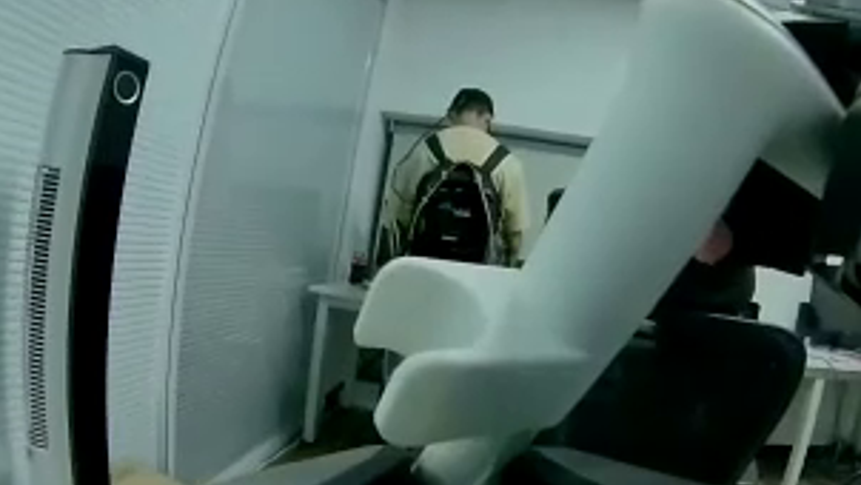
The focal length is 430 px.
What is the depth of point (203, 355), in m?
1.200
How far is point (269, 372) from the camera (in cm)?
163.3
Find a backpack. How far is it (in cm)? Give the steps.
Location: (457, 195)
Opposite edges: (417, 193), (498, 208)
Size in the image = √((498 − 417)² + (208 − 193)²) = 82 px
Actual size ≈ 29.5 cm
Distance from the camera = focal length × actual size ÷ size in the image = 430 × 29.5 ÷ 82 = 154.7 cm
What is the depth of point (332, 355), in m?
2.189
